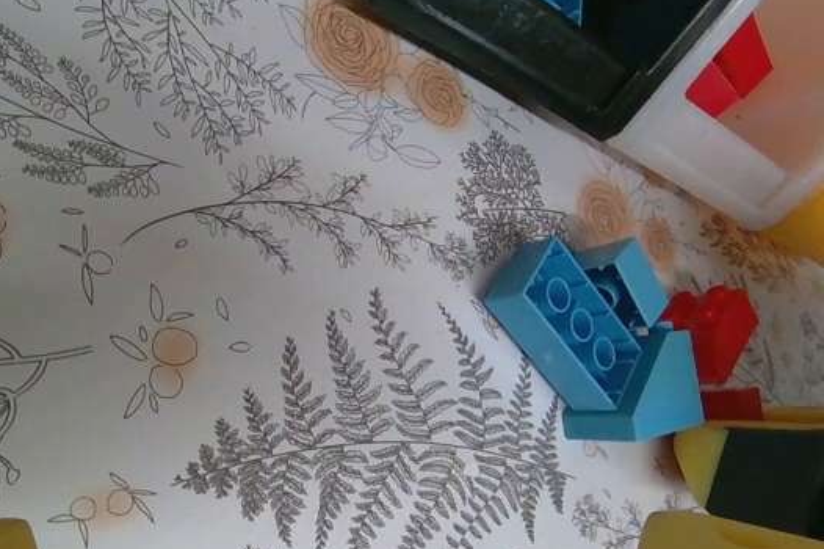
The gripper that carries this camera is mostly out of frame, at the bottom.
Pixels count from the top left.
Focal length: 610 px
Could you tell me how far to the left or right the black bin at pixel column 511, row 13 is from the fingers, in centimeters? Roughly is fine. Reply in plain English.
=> The left-right offset of the black bin at pixel column 511, row 13 with respect to the end effector is 6 cm right.
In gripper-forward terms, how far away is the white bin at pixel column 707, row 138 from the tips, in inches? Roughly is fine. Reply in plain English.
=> Moving straight along its axis, the tool tip reaches the level of the white bin at pixel column 707, row 138 after 8 in.
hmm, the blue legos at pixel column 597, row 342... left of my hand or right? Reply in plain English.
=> Aligning the TCP with the blue legos at pixel column 597, row 342 requires a shift to the right.
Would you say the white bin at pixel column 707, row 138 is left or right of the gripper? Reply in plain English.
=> Relative to the gripper, the white bin at pixel column 707, row 138 is on the right.
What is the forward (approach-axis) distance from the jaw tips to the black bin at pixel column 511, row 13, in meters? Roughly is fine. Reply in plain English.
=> The black bin at pixel column 511, row 13 lies ahead of the gripper tips, along the gripper axis, by 0.16 m.
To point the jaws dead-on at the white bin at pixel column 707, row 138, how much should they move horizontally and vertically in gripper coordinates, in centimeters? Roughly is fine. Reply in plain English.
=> In the gripper's own frame, pointing the fingers straight at the white bin at pixel column 707, row 138 calls for a shift of 16 cm right and 3 cm up.
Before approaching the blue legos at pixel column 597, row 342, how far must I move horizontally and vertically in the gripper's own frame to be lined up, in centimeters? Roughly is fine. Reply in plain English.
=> The alignment correction needed for the blue legos at pixel column 597, row 342 in gripper coordinates is 10 cm right and 4 cm down.
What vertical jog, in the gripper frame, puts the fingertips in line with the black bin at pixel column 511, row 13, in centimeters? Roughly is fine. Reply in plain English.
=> The TCP, moving up or down in the end effector's frame to center on the black bin at pixel column 511, row 13, needs to go 8 cm up.
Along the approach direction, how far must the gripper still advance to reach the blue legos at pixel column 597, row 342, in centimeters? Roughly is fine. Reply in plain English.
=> Along the gripper's pointing direction, the blue legos at pixel column 597, row 342 lies ahead of the fingertips by 14 cm.
